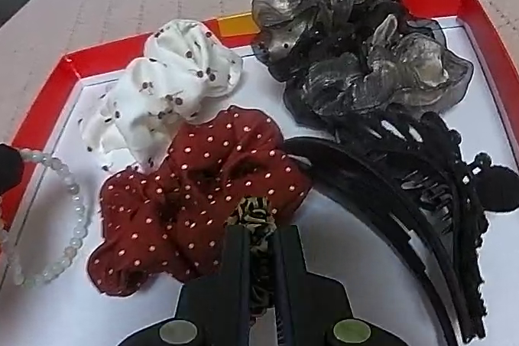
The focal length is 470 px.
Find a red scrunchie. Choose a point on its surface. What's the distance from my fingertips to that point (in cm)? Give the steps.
Where the fingertips would meet: at (257, 246), depth ≈ 12.9 cm
Red scrunchie: at (166, 222), depth ≈ 17.5 cm
Ahead = object depth − fingertip depth = 17.5 − 12.9 = 4.6 cm
Right of the fingertips ≈ -3.5 cm
Down from the fingertips ≈ 0.4 cm
Total distance = √(ahead² + right² + down²) = √(4.6² + (-3.5)² + 0.4²) = 5.8 cm
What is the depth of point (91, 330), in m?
0.181
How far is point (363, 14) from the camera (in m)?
0.210
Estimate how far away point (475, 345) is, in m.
0.136
